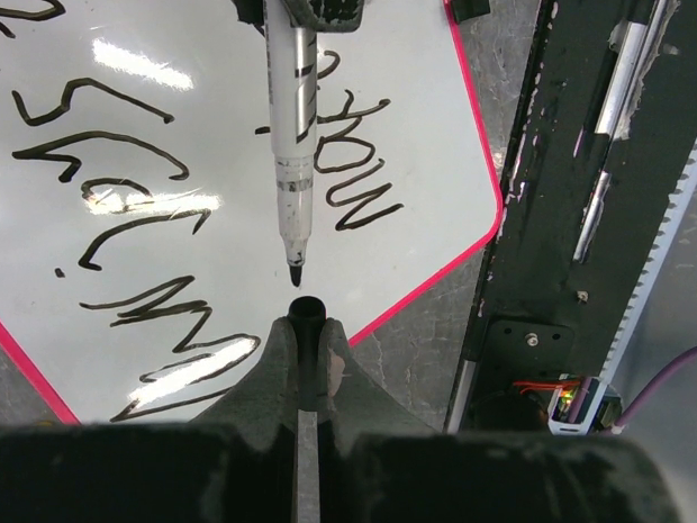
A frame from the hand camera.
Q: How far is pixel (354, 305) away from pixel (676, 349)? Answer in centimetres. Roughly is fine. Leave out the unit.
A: 31
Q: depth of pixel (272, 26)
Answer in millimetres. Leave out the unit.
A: 88
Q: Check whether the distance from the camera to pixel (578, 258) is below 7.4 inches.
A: No
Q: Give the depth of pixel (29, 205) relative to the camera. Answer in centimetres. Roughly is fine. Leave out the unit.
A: 19
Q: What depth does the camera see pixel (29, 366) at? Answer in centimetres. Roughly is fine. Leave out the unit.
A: 20
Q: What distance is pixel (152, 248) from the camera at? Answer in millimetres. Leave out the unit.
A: 223
